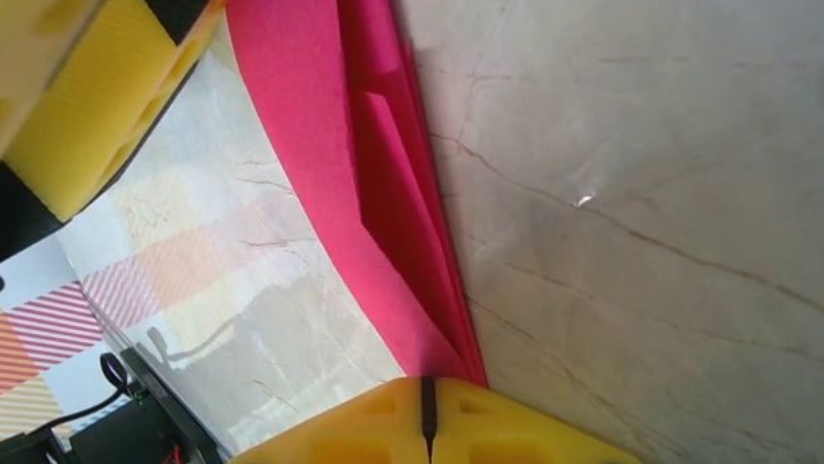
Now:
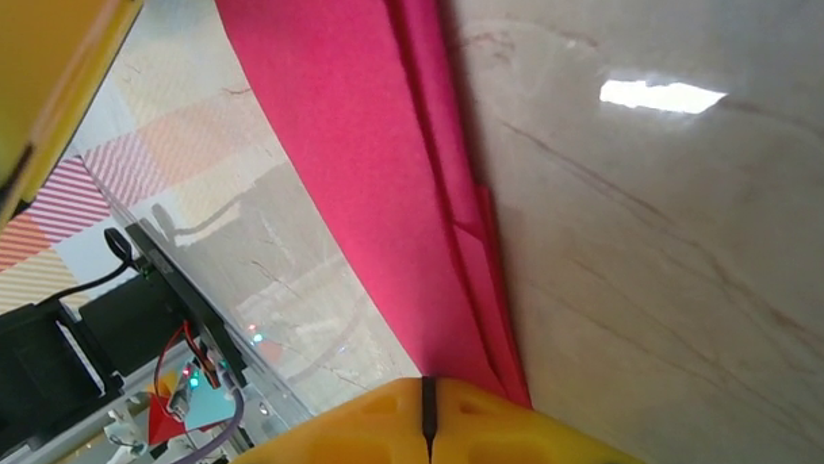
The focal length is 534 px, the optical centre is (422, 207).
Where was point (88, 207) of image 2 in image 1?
[80, 332]
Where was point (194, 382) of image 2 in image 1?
out of view
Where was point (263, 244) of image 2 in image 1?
[258, 362]
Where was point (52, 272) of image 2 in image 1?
[38, 401]
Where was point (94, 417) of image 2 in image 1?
out of view
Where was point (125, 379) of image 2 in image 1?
out of view
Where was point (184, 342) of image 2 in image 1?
out of view
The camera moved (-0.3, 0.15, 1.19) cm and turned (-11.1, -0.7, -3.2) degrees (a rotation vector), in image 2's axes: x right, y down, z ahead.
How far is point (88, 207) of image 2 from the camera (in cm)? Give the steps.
In image 1: (80, 332)
Lens distortion: small
With the camera's turn undone = (80, 332) rotated by (11.1, 0.7, 3.2) degrees = (93, 208)
Parallax in x = 93 - 88 = 5 px, too small to triangulate
Depth by eye ~ 63.4 cm
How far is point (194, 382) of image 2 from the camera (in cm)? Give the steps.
In image 1: out of view, so can't triangulate
Depth by eye ~ 42.6 cm
